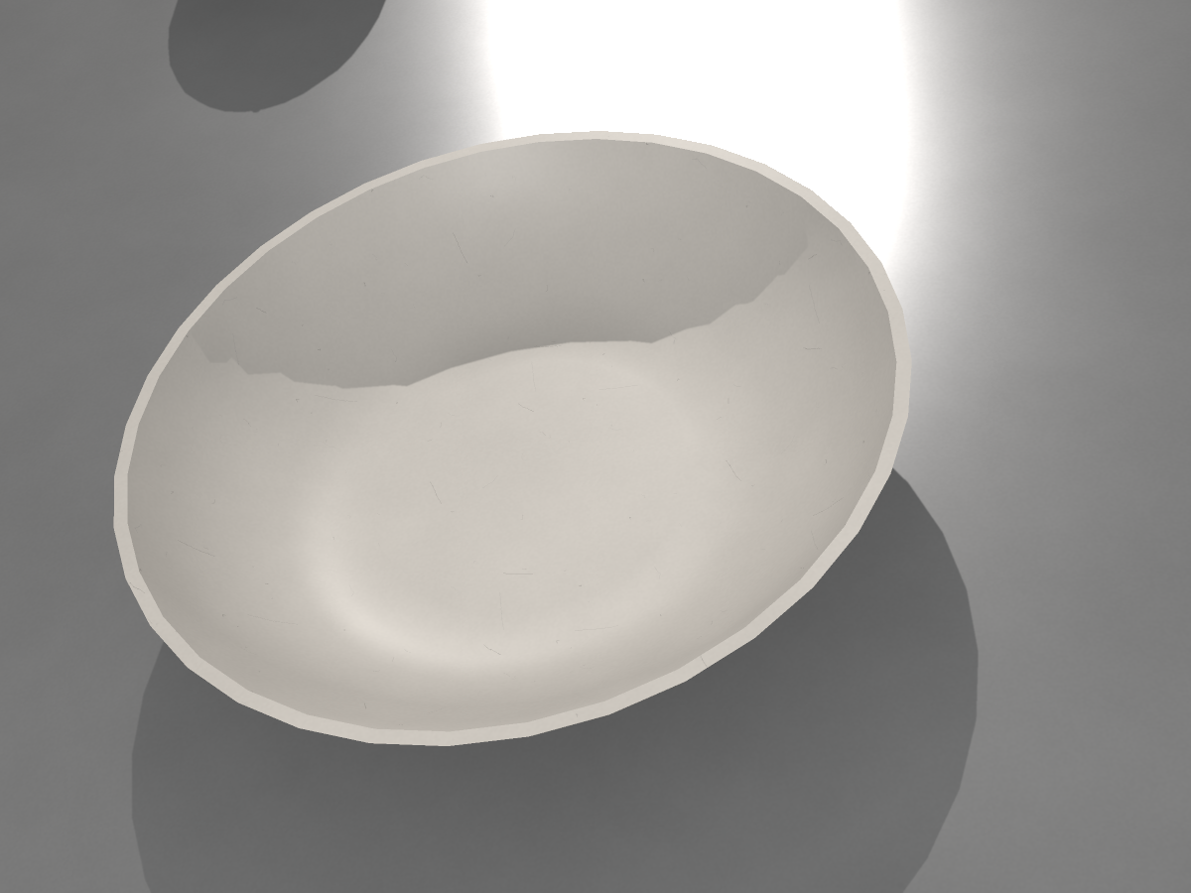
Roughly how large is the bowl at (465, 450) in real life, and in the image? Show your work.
True span ~ 16.6 cm
Endpoints: (118, 545), (905, 331)
Span in pixels = sqrt((905 - 118)**2 + (545 - 331)**2) = 816 px
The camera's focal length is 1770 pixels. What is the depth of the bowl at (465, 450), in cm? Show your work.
Distance = focal length * true span / span in pixels = 1770 * 16.6 / 816 = 36.0 cm
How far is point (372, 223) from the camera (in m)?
0.42
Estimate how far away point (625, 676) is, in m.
0.34
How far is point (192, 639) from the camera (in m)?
0.34
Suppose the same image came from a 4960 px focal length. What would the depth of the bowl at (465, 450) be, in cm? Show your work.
Distance = focal length * true span / span in pixels = 4960 * 16.6 / 816 = 100.9 cm
